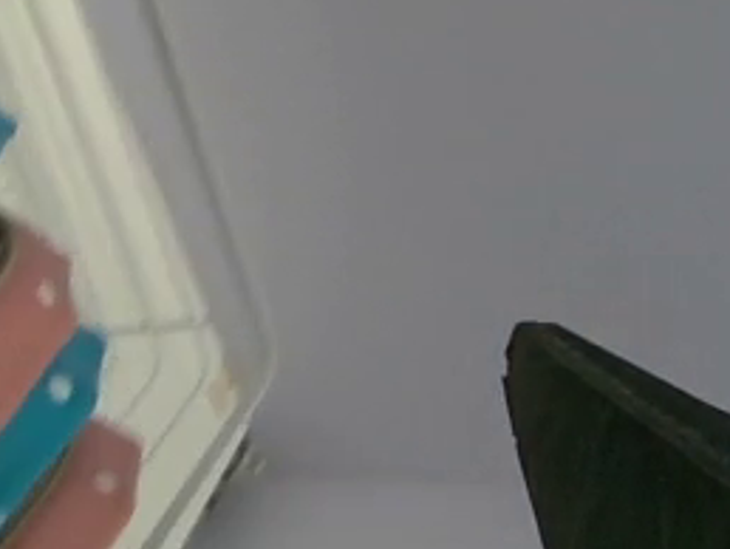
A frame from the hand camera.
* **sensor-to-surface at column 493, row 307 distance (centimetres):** 70.5
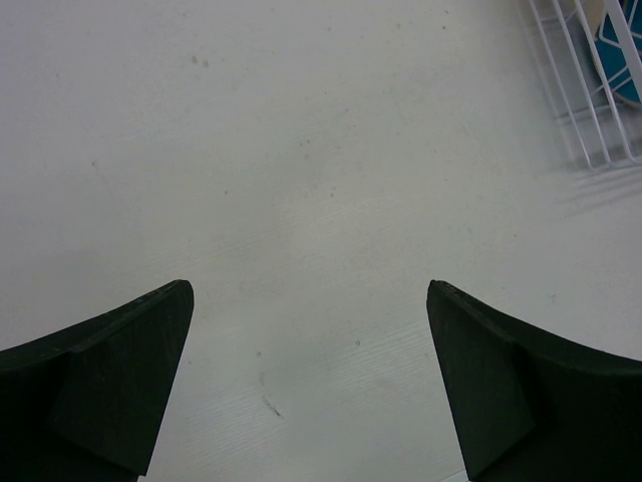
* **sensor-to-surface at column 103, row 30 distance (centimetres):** 37.4
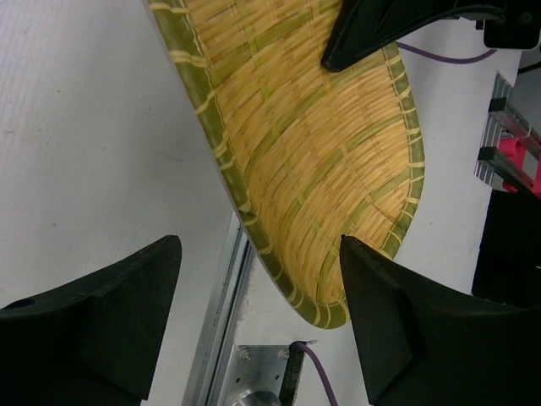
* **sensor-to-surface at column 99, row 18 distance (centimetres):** 27.9
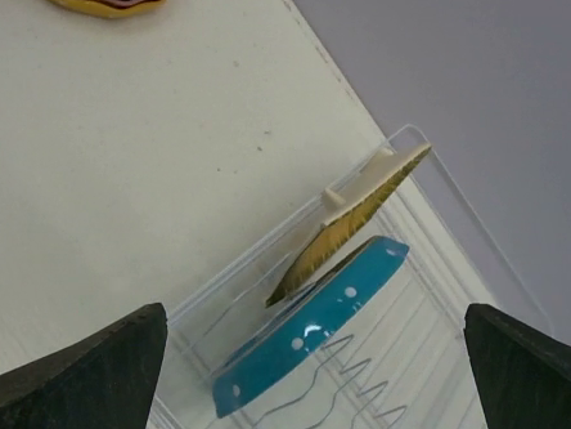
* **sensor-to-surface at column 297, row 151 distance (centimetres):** 60.5
